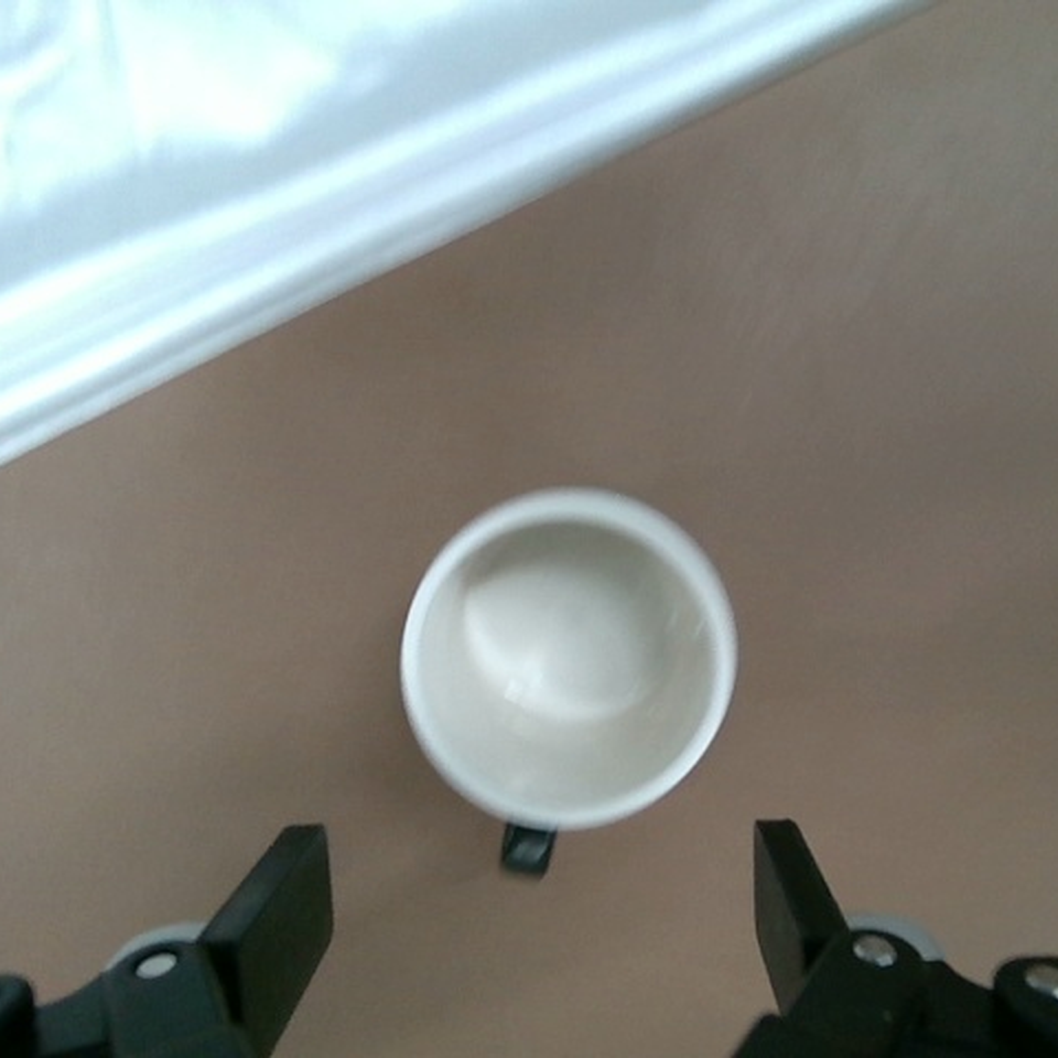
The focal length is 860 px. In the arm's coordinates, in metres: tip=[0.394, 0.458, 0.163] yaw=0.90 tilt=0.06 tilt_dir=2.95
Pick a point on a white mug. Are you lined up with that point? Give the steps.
White mug: at (569, 660)
Going straight down, the gripper lands at: (576, 672)
Offset right in the image: about -0.002 m
Offset up in the image: about 0.005 m
Image right, in the arm's axes = (cos(yaw), sin(yaw)) = (cos(0.90), sin(0.90)) = (0.622, 0.783)
Image up, in the arm's axes = (-sin(yaw), cos(yaw)) = (-0.783, 0.622)
Move = offset right * image right + offset up * image up = -0.002 * (0.622, 0.783) + 0.005 * (-0.783, 0.622) = (-0.005, 0.002) m
New position = tip + move = (0.394, 0.458) + (-0.005, 0.002) = (0.389, 0.460) m
Distance to move = sqrt((-0.005)^2 + 0.002^2) = 0.005 m
Lined up (within 0.02 m)? 0.005 < 0.02, so yes
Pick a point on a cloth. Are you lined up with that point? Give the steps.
Cloth: at (219, 177)
Going straight down, the gripper lands at: (576, 672)
Offset right in the image: about -0.126 m
Offset up in the image: about 0.182 m
Image right, in the arm's axes = (cos(yaw), sin(yaw)) = (cos(0.90), sin(0.90)) = (0.622, 0.783)
Image up, in the arm's axes = (-sin(yaw), cos(yaw)) = (-0.783, 0.622)
Move = offset right * image right + offset up * image up = -0.126 * (0.622, 0.783) + 0.182 * (-0.783, 0.622) = (-0.221, 0.015) m
New position = tip + move = (0.394, 0.458) + (-0.221, 0.015) = (0.173, 0.473) m
Distance to move = sqrt((-0.221)^2 + 0.015^2) = 0.222 m
Lined up (within 0.02 m)? 0.222 >= 0.02, so no
